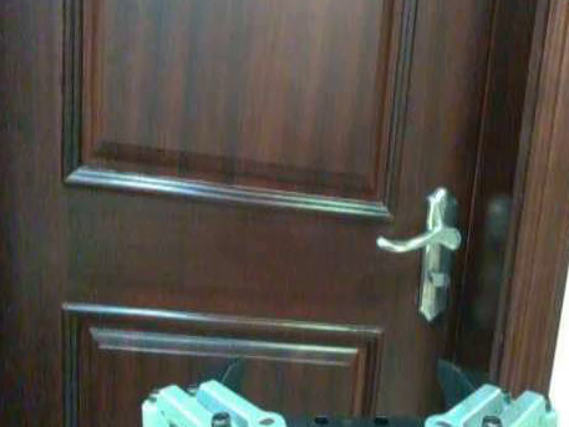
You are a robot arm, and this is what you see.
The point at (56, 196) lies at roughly 24.6 inches from the camera.
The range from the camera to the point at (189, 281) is 25.0 inches.
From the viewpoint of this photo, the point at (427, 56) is 23.8 inches away.
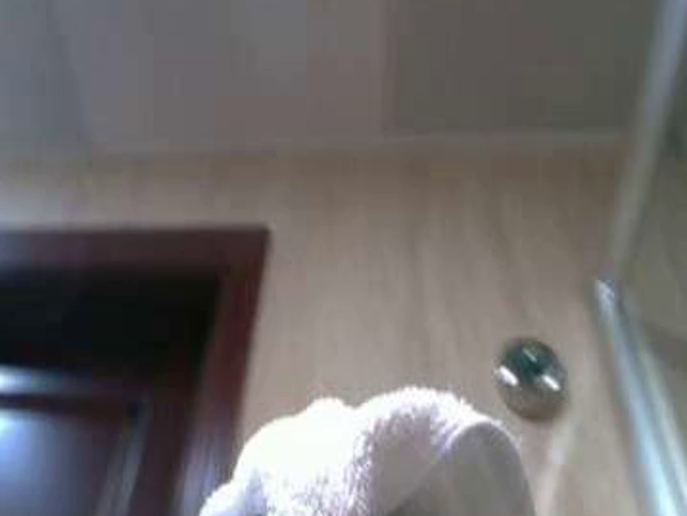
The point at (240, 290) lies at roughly 42.3 inches from the camera.
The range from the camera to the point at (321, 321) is 41.3 inches.
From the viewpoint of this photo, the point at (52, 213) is 49.7 inches away.
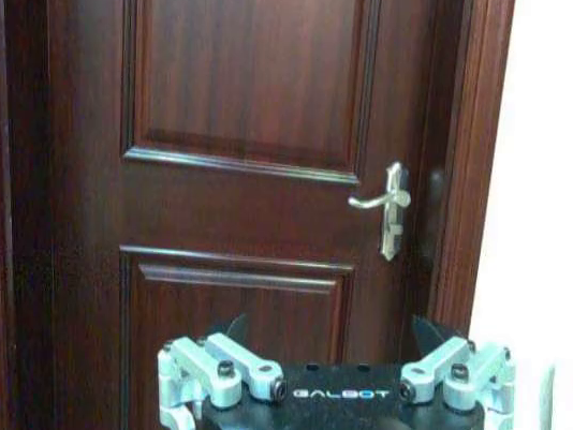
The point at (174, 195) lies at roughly 29.0 inches from the camera.
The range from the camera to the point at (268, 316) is 30.5 inches.
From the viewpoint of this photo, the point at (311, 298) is 30.3 inches away.
